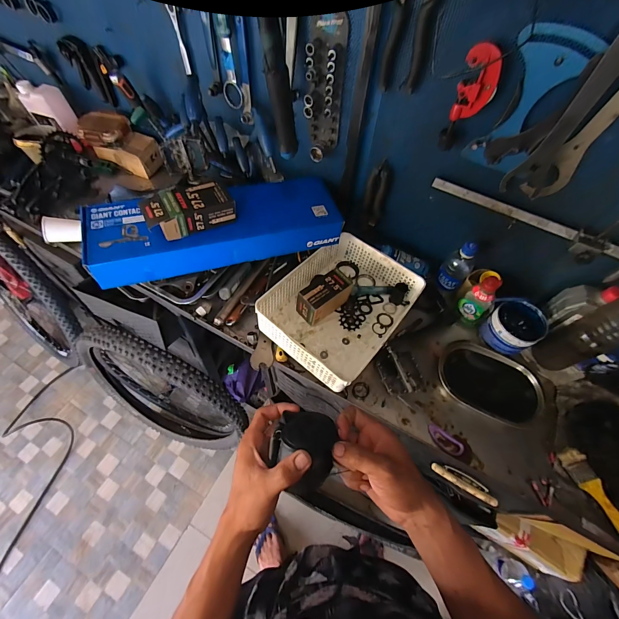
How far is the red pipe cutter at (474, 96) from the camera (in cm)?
49.8
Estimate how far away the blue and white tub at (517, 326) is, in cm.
69.7
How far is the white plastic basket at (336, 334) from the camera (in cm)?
70.3
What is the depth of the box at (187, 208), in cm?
61.4
